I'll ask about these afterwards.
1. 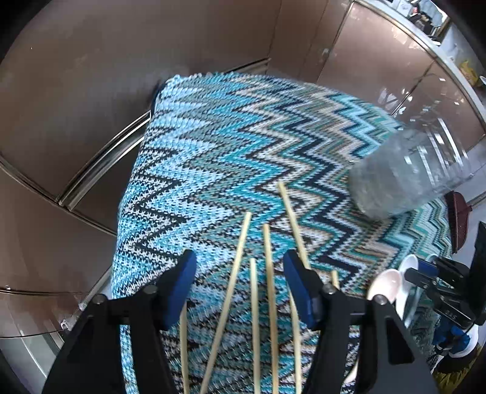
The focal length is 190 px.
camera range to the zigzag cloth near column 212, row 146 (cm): 20
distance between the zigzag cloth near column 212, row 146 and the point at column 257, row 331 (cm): 19
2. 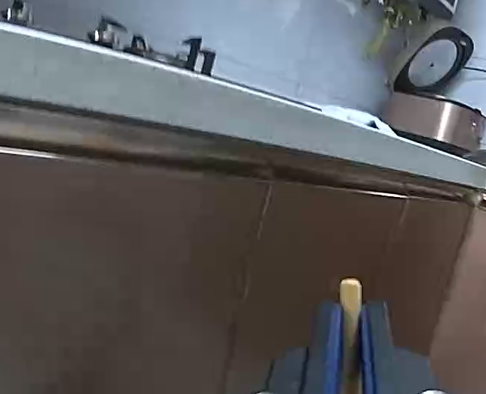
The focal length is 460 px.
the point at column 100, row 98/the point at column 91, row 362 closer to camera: point at column 100, row 98
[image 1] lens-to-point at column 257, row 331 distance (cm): 13
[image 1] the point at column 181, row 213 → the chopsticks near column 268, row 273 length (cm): 10
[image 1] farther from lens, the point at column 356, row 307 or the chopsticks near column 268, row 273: chopsticks near column 268, row 273
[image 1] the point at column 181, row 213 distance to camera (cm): 17
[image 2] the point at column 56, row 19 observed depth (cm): 79
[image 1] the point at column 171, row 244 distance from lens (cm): 16
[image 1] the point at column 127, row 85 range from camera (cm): 18
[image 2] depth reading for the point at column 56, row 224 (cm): 34
